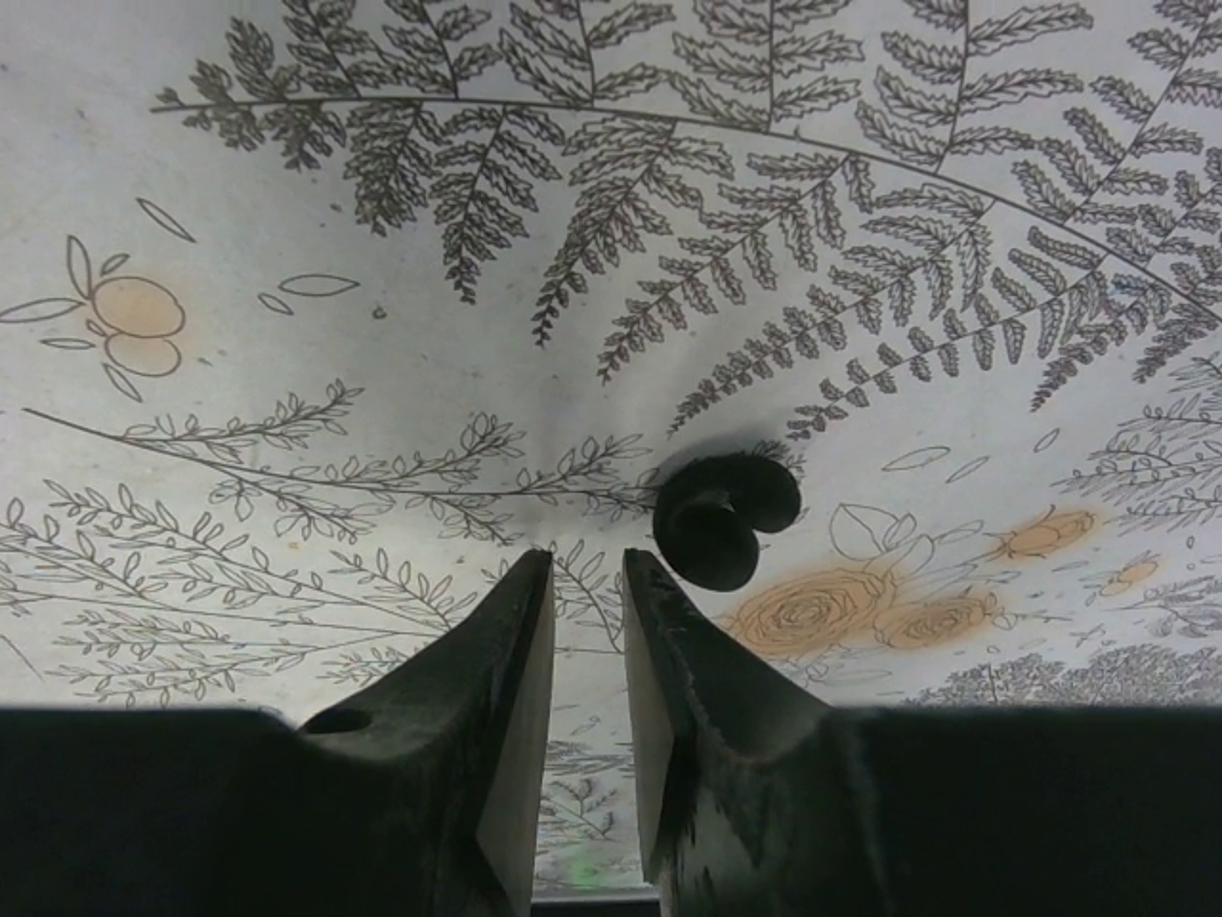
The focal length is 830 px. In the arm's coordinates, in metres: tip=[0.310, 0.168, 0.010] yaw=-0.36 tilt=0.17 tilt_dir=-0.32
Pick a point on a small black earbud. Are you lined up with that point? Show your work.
Small black earbud: pixel (728, 497)
Going straight down, the gripper lands at: (581, 534)
Gap right in the image ≈ 0.026 m
Gap up in the image ≈ 0.010 m
Image right, in the arm's axes = (cos(yaw), sin(yaw)) = (cos(-0.36), sin(-0.36)) = (0.936, -0.352)
Image up, in the arm's axes = (-sin(yaw), cos(yaw)) = (0.352, 0.936)
Move = gap right × image right + gap up × image up = 0.026 × (0.936, -0.352) + 0.010 × (0.352, 0.936) = (0.028, 0.000) m
Goal = tip + move = (0.310, 0.168) + (0.028, 0.000) = (0.338, 0.168) m
Length of the move = √(0.028² + 0.000²) = 0.028 m
Lined up (within 0.02 m)? 0.028 ≥ 0.02, so no
